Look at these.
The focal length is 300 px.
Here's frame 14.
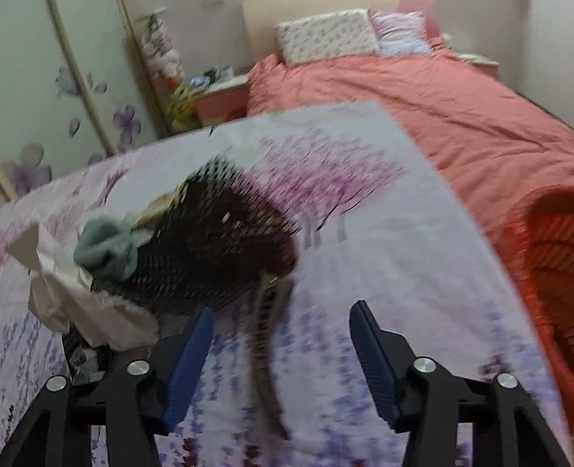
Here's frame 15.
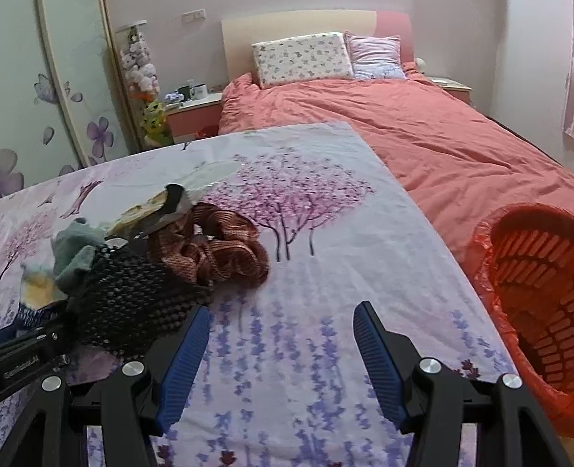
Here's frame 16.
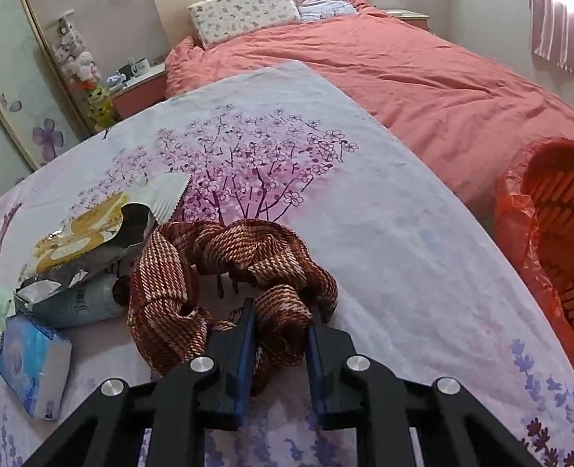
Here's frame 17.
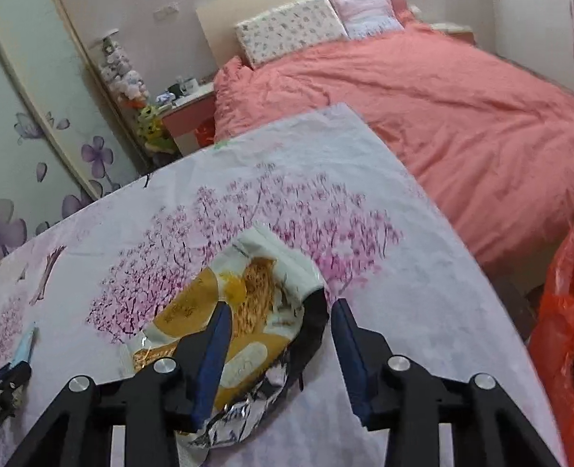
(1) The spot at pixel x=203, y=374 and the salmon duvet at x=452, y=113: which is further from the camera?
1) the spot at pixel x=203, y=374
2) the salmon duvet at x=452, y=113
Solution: 2) the salmon duvet at x=452, y=113
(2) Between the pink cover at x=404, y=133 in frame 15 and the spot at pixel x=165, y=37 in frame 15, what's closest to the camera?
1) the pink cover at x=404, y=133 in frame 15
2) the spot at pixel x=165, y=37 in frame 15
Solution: 1) the pink cover at x=404, y=133 in frame 15
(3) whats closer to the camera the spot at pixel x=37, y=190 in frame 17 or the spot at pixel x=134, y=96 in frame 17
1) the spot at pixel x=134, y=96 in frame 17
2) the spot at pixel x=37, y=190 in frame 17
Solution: 2) the spot at pixel x=37, y=190 in frame 17
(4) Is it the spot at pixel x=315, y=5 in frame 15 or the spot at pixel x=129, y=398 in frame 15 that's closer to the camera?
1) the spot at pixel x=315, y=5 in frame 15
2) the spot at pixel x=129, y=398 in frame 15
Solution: 2) the spot at pixel x=129, y=398 in frame 15
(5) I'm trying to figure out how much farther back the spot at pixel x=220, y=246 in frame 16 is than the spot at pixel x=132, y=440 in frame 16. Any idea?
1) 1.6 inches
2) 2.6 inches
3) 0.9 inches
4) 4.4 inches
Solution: 2) 2.6 inches
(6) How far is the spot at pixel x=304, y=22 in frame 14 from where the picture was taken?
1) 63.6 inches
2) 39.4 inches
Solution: 1) 63.6 inches
